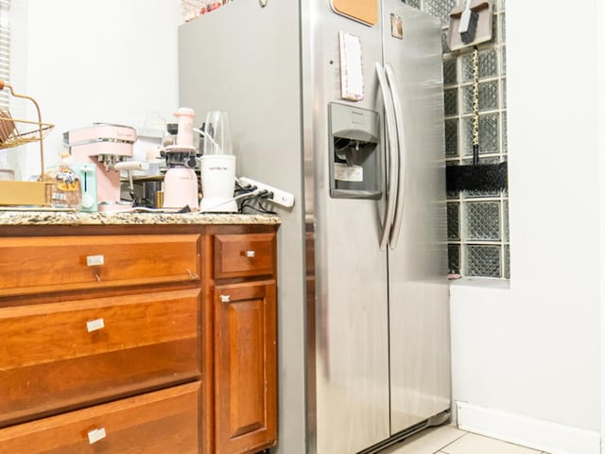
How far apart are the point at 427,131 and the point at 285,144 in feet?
2.31

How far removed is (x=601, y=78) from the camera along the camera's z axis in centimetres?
189

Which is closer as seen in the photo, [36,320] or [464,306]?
[36,320]

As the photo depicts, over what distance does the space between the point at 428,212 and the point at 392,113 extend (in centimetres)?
47

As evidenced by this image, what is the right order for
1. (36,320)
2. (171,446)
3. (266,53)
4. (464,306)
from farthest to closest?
(464,306)
(266,53)
(171,446)
(36,320)

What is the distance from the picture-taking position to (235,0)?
1999mm

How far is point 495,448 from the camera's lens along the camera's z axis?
203 centimetres

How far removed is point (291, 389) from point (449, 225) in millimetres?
1139

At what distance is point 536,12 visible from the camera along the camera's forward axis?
81.2 inches

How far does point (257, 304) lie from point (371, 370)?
19.1 inches

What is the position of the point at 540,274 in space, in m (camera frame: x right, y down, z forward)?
(0.90, 0.18, 2.04)

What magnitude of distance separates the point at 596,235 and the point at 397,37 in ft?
3.36

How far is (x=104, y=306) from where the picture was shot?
4.49ft

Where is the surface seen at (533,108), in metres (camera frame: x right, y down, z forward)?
(0.88, -0.45, 2.07)

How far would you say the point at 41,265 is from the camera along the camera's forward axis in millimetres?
1251

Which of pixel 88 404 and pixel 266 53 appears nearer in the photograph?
pixel 88 404

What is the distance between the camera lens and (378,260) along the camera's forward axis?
6.37ft

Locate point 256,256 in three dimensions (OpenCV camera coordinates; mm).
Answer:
(-149, 97, 1763)

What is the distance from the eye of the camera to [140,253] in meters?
1.44

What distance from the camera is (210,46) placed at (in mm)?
2113

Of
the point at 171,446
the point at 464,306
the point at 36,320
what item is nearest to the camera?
the point at 36,320

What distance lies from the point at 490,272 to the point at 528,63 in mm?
888

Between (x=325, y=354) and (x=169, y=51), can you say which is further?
(x=169, y=51)
